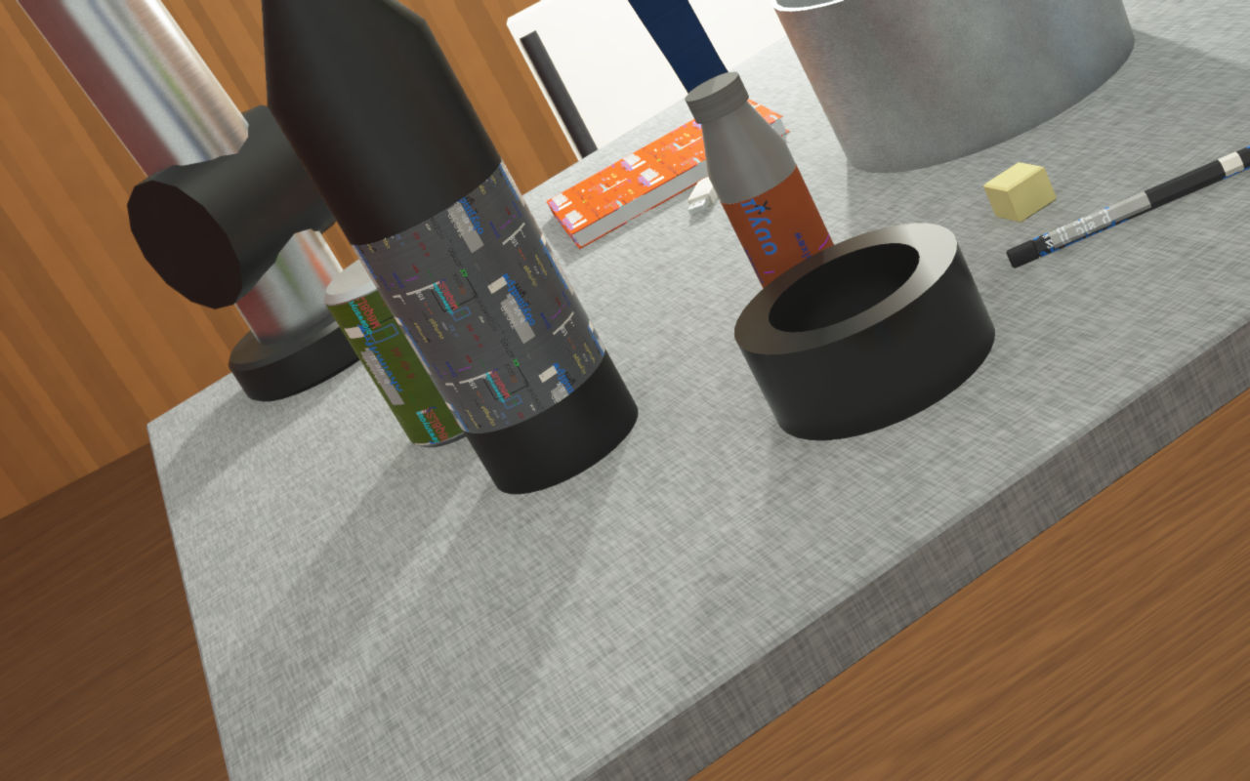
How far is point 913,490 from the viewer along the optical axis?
25.52 inches

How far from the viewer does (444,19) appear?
13.630 feet

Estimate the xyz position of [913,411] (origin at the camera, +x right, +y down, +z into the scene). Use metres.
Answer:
(0.128, 0.009, 0.702)

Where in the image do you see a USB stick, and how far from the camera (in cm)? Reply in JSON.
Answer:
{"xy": [701, 196], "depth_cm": 109.2}

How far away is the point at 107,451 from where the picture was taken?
452.5cm

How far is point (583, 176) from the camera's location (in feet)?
4.341

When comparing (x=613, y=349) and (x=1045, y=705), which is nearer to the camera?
(x=613, y=349)

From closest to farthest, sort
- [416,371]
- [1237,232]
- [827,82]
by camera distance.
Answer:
[1237,232] → [416,371] → [827,82]

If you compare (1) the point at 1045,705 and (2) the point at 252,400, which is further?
(1) the point at 1045,705

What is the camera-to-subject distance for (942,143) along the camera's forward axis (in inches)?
37.22

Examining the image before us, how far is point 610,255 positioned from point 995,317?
408mm

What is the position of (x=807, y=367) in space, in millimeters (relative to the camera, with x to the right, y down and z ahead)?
(81, -10, 700)

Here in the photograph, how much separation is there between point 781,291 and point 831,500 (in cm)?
13.4

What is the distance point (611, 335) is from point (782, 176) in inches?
8.10

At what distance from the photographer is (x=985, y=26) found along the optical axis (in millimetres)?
906

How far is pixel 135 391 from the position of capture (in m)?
4.465

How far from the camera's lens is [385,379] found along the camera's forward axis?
3.033 feet

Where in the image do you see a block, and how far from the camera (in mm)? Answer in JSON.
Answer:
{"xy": [1020, 191], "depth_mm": 820}

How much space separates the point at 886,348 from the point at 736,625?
0.481ft
